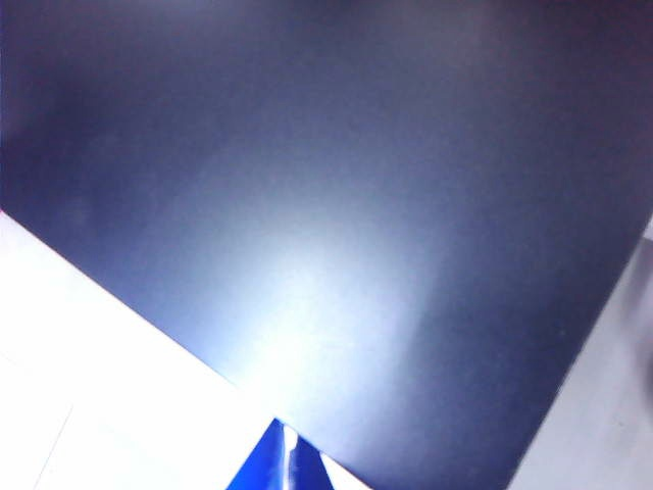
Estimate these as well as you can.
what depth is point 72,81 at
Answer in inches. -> 5.6 in.
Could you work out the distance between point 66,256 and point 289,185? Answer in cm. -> 6.8 cm.
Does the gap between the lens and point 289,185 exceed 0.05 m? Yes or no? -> Yes.
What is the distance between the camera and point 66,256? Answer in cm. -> 12.9 cm.
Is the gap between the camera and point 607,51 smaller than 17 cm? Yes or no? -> Yes.
